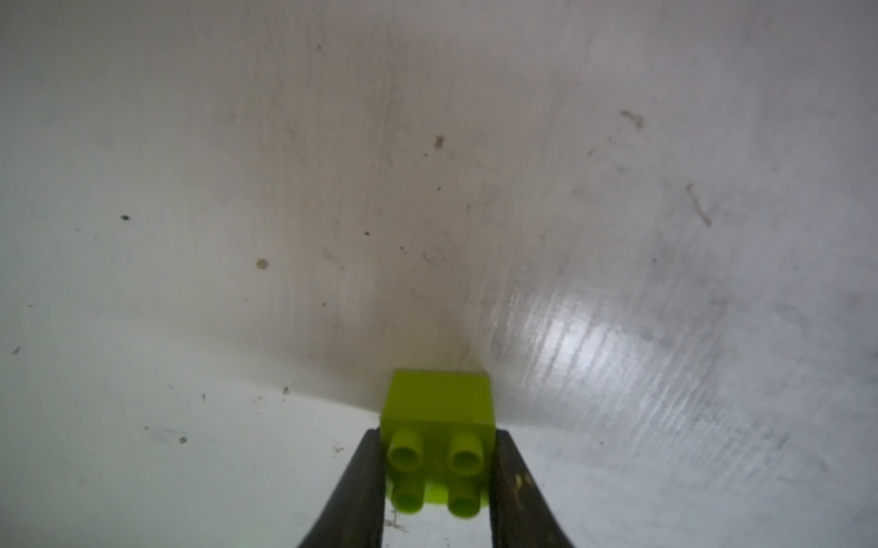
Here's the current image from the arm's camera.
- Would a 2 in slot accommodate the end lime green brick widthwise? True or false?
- True
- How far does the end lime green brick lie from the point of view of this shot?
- Approx. 3.3 in
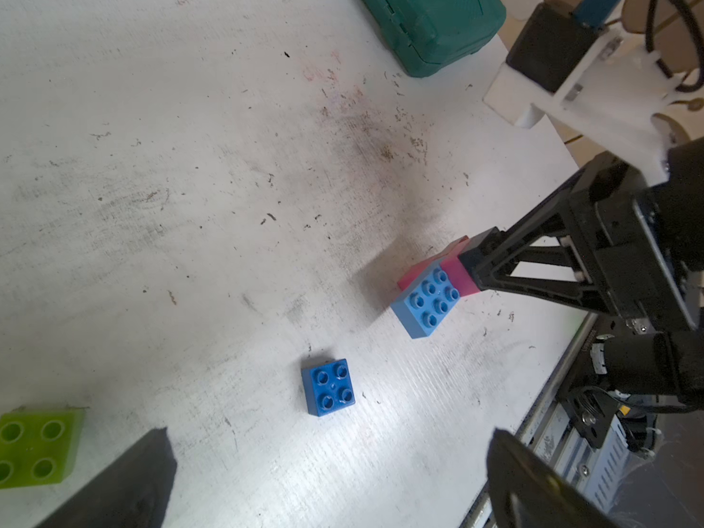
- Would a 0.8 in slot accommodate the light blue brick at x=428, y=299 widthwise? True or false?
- False
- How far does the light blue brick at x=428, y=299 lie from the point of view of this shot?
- Approx. 9.6 in
